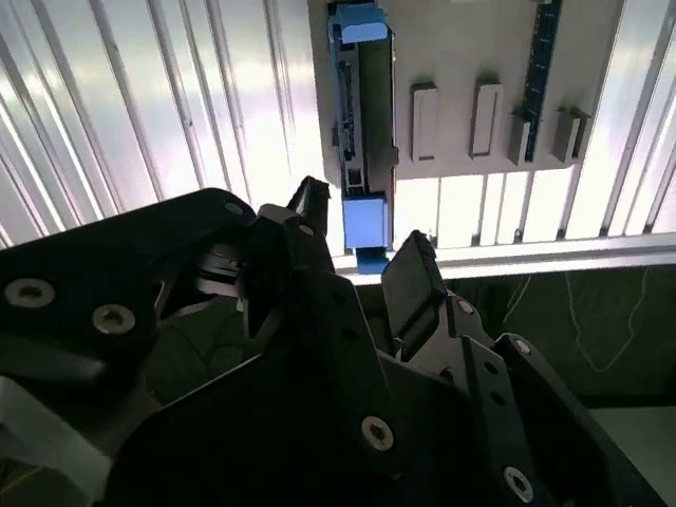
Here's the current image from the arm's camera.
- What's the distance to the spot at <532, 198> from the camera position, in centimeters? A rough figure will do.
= 37
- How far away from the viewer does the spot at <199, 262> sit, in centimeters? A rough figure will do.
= 10
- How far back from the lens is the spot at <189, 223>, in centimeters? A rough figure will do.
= 10
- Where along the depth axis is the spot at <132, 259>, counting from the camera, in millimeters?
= 79
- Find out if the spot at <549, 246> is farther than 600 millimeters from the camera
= No.
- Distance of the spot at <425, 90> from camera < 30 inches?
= Yes.
